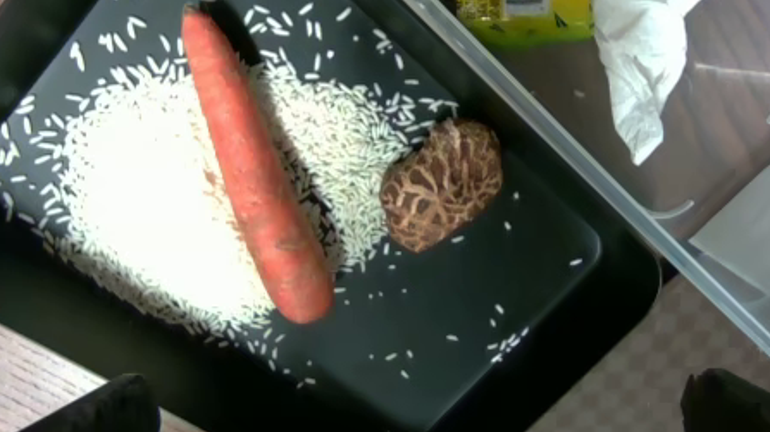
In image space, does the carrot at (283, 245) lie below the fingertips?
No.
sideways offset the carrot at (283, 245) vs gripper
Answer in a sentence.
I need to move sideways to line up with the carrot at (283, 245), and the move is 5.6cm left.
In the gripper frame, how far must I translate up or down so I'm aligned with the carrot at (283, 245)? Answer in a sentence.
The TCP, moving up or down in the gripper's own frame to center on the carrot at (283, 245), needs to go 4.4cm down.
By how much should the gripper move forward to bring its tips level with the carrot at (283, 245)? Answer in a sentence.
The approach-axis offset between the TCP and the carrot at (283, 245) is 12.7cm.
